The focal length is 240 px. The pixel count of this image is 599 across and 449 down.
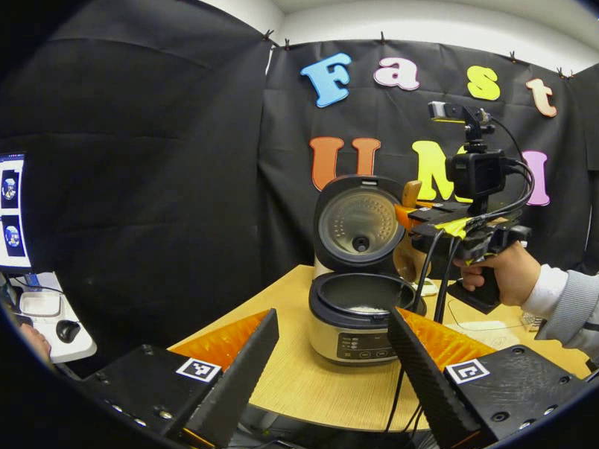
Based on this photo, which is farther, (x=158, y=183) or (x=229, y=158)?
(x=229, y=158)

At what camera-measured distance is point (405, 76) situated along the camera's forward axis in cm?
85.4

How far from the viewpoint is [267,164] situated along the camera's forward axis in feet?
3.550

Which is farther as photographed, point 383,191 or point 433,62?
point 433,62

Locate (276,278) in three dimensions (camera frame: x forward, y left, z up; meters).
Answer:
(1.120, 0.119, -0.297)

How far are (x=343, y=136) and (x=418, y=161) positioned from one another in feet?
1.167

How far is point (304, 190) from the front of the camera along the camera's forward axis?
1043 millimetres

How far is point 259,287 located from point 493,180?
43.23 inches

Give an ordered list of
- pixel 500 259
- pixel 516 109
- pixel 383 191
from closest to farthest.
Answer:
pixel 500 259
pixel 383 191
pixel 516 109

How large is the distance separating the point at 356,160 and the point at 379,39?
85.8cm

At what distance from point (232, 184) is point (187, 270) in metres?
0.446

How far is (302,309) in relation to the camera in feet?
1.953

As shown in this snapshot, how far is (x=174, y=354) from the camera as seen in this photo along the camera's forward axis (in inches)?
3.24

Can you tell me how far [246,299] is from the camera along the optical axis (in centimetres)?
105.9

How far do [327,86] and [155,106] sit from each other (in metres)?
0.814

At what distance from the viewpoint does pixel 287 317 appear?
21.60 inches

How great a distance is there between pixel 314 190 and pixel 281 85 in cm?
68.7

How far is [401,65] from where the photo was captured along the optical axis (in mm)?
852

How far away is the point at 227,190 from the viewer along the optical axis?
38.13 inches

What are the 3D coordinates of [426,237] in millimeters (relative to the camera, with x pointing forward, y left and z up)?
(198, -117, -15)

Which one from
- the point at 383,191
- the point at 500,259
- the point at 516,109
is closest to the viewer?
the point at 500,259

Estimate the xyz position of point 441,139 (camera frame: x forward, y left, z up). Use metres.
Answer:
(0.844, -0.612, 0.425)
